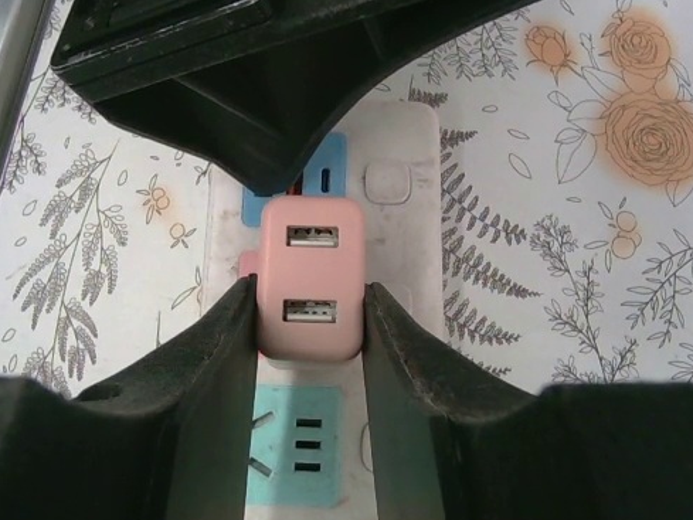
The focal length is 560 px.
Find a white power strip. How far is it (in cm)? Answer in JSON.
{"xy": [407, 238], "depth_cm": 18.2}
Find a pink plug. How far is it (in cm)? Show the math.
Location: (309, 278)
Opposite edges: (311, 197), (311, 360)
Span in the image = 360 - 197 = 163 px
Physical span ~ 3.8 cm
Depth = focal length * physical span / span in the image = 560 * 3.8 / 163 = 13.1 cm
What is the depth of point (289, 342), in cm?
12.7
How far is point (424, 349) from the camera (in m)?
0.096
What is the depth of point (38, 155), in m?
0.218
